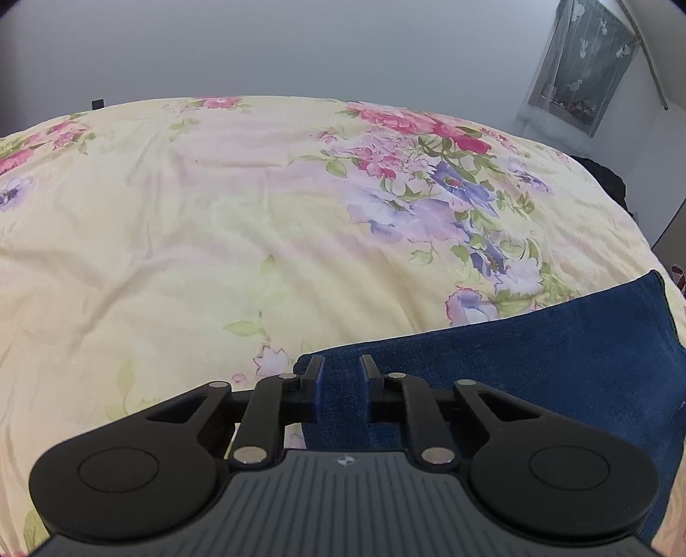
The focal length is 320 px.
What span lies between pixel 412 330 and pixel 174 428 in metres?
0.203

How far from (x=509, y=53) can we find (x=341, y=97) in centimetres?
105.0

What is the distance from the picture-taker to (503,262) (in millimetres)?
319

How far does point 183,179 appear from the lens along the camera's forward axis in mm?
307

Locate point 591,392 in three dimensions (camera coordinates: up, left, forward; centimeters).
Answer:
(-10.0, -23.2, 22.1)

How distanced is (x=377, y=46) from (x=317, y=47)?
29.6cm

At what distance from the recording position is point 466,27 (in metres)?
1.177

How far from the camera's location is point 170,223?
26.4 centimetres

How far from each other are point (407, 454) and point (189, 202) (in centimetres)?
30.7

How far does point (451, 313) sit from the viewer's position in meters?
0.256

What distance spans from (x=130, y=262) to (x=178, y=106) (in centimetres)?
38.6

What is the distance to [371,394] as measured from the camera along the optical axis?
10.2 centimetres

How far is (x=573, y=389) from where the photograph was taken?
221 mm

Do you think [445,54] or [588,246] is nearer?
[588,246]

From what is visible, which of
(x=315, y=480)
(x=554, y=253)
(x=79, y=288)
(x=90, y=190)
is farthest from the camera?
(x=554, y=253)

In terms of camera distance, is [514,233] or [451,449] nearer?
[451,449]

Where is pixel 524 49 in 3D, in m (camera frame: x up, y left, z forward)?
(1.393, -1.061, 1.264)

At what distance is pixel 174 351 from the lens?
19.7 centimetres

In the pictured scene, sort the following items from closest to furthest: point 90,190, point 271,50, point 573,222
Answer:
point 90,190, point 573,222, point 271,50

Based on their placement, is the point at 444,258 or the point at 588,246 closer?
the point at 444,258

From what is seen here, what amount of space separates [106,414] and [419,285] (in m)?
0.264

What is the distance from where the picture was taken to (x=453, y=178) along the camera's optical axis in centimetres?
41.1

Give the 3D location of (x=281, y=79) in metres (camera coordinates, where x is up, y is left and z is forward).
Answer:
(1.028, 0.309, 1.327)
